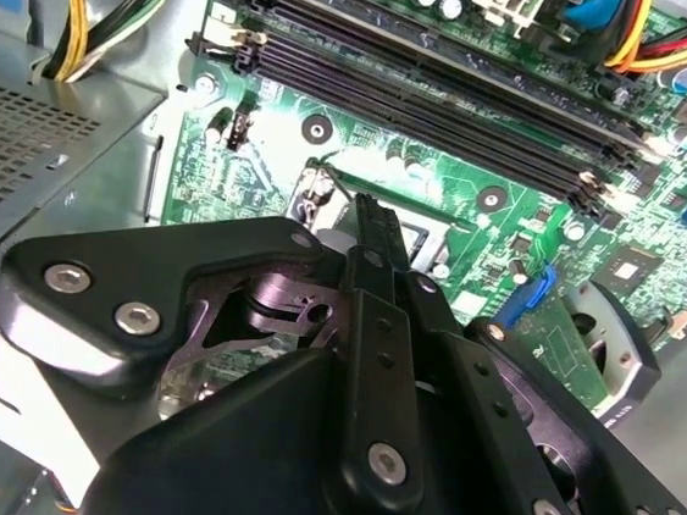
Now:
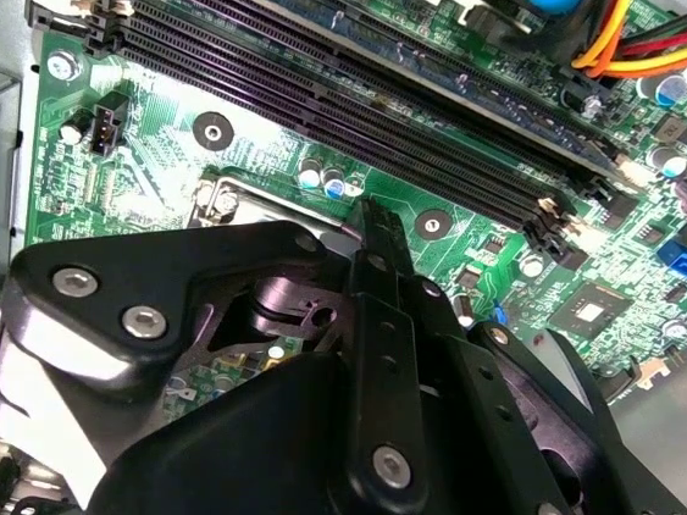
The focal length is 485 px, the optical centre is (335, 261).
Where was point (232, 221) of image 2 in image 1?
[327, 203]
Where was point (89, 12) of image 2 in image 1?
[241, 43]
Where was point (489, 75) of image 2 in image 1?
[537, 75]
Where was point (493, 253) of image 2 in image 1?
[542, 221]
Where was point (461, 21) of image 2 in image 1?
[516, 35]
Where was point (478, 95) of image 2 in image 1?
[530, 90]
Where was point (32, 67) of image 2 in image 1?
[177, 87]
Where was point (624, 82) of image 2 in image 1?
[646, 75]
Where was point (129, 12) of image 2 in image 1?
[264, 42]
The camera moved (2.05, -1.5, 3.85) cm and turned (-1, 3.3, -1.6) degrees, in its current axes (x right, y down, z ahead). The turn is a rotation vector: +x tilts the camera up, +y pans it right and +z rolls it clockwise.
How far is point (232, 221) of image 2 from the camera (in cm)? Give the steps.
Match in image 1: (327, 203)
Lens distortion: small
With the camera's turn undone = (327, 203) rotated by (1, -3.3, 1.6) degrees = (301, 194)
Shift in x = 301 - 232 = 69 px
Pixels from centre = 301 - 335 = -34 px
Depth = (focal length × move right - pixels from centre × move ahead) / shift = (485 × 2.05 - (-34) × 3.85) / 69 = (994.25 - (-130.9)) / 69 = 1125.15 / 69 = 16.3 cm
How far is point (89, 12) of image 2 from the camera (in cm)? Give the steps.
Match in image 1: (241, 43)
Lens distortion: small
With the camera's turn undone = (241, 43) rotated by (1, -3.3, 1.6) degrees = (217, 27)
Shift in x = 217 - 89 = 128 px
Pixels from centre = 217 - 335 = -118 px
Depth = (focal length × move right - pixels from centre × move ahead) / shift = (485 × 2.05 - (-118) × 3.85) / 128 = (994.25 - (-454.3)) / 128 = 1448.55 / 128 = 11.3 cm
